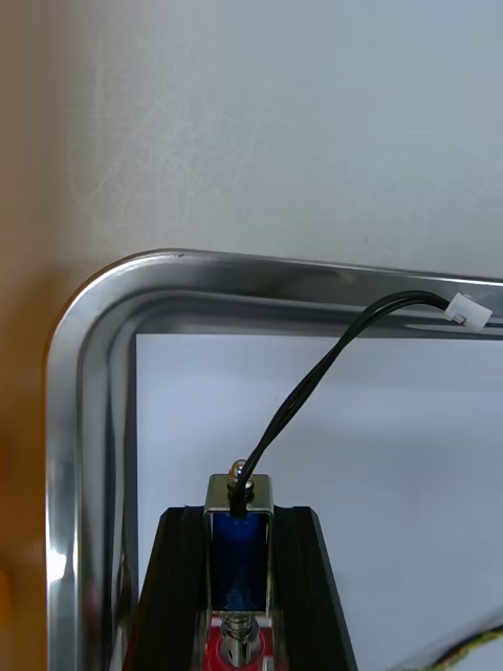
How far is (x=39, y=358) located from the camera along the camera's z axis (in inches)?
5.86

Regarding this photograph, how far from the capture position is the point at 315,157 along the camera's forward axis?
0.480ft

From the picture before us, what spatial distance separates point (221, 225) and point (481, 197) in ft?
0.33

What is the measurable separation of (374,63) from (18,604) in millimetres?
249

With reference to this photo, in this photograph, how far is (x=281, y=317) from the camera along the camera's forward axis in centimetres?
14.9

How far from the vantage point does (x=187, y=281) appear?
0.391ft

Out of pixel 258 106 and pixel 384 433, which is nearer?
pixel 258 106

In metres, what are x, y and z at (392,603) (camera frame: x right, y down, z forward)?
(0.071, 0.131, 0.191)

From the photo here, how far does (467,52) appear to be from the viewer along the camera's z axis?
14.5cm

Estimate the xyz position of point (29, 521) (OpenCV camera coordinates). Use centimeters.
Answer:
(-8.4, 7.7, 16.1)

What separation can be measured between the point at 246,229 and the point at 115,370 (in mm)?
68

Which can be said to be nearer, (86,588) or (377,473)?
(86,588)

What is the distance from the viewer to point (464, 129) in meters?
0.15

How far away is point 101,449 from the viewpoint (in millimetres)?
139

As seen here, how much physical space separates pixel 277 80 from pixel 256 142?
0.02 m

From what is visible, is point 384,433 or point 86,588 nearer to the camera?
point 86,588

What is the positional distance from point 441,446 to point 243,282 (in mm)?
121

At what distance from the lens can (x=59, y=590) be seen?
13.6cm

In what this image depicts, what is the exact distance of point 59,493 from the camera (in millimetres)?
128

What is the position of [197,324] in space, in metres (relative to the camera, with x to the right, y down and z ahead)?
(-0.016, 0.000, 0.149)

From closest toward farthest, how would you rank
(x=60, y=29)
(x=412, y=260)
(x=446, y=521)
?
(x=60, y=29) < (x=412, y=260) < (x=446, y=521)

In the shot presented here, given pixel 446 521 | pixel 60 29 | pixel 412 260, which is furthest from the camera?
pixel 446 521
